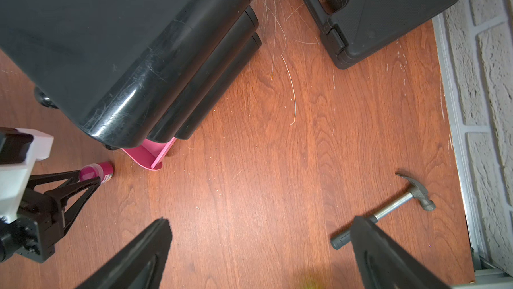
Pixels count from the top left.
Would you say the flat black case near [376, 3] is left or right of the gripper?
right
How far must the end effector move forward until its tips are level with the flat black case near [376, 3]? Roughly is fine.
24cm
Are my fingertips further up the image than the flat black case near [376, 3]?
no
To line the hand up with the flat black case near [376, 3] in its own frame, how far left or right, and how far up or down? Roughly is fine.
15cm right, then 11cm up
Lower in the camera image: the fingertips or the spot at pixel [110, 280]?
the spot at pixel [110, 280]
